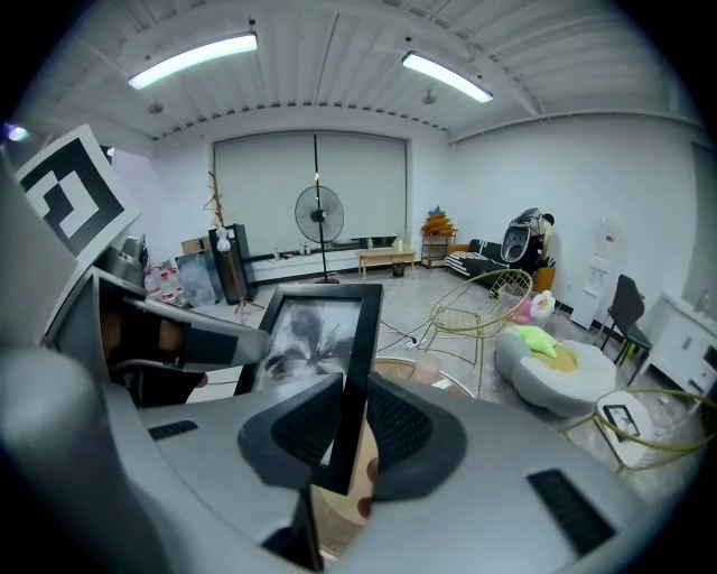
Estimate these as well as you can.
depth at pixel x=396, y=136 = 7.8 feet.
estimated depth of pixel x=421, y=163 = 8.4 feet.
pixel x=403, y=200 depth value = 9.7 feet.
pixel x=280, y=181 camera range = 7.5 feet.
